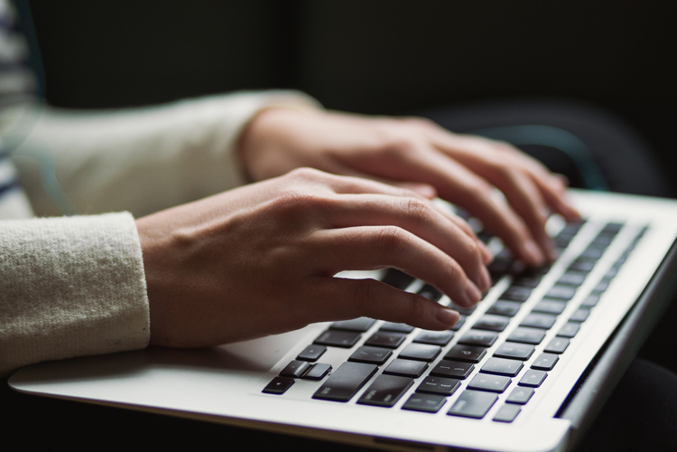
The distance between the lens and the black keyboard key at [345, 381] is 37.1cm.
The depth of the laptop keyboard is 40.5cm.
